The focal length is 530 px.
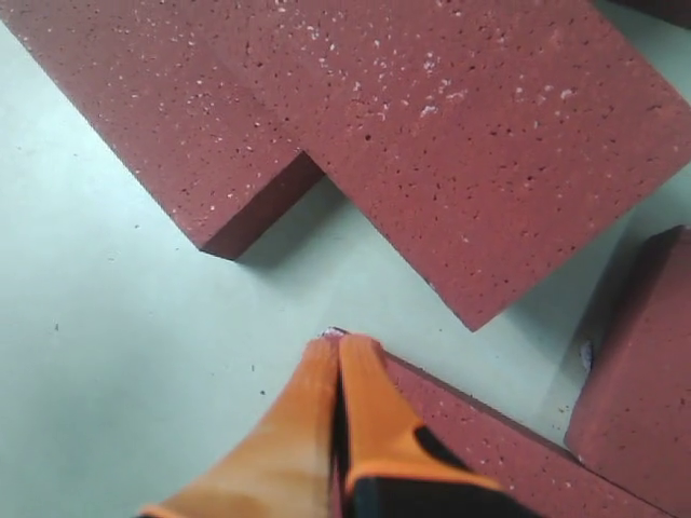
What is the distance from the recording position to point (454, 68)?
8.49 inches

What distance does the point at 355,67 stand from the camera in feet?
0.750

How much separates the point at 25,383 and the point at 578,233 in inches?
13.05

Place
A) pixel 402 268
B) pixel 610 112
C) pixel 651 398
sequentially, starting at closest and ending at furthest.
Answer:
1. pixel 610 112
2. pixel 651 398
3. pixel 402 268

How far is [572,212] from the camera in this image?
208 mm

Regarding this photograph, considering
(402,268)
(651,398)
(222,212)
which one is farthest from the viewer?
(402,268)

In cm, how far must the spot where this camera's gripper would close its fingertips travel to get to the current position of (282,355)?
20.0

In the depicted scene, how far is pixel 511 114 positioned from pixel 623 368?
0.123m

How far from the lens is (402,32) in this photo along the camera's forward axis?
0.222 meters

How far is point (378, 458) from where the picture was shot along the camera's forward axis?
7.3 centimetres

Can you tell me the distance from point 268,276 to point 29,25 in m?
0.208

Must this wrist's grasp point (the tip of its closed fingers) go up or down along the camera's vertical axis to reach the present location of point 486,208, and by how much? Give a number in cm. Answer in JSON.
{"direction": "up", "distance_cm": 4.3}

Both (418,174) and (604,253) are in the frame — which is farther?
(604,253)

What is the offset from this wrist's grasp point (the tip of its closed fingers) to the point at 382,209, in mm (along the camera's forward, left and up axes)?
(106, -18, 43)

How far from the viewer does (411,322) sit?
11.97 inches

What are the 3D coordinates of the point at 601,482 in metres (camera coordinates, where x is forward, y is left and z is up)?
(0.228, -0.110, -0.105)

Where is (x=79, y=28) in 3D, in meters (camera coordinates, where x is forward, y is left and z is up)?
(0.315, 0.154, 0.122)

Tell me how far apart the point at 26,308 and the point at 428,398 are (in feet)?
0.869

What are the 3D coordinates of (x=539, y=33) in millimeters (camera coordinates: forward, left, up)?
(204, -75, 77)

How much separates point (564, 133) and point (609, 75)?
0.025m

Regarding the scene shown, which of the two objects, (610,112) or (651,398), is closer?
(610,112)

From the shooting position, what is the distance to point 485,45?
0.693 feet

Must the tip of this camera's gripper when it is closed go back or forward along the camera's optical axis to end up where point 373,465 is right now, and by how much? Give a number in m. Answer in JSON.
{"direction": "back", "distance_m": 0.049}

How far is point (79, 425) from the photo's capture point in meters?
0.327

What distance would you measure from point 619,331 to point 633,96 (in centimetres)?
11.8

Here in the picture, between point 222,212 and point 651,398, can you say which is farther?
point 222,212

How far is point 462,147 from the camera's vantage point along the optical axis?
0.217 meters
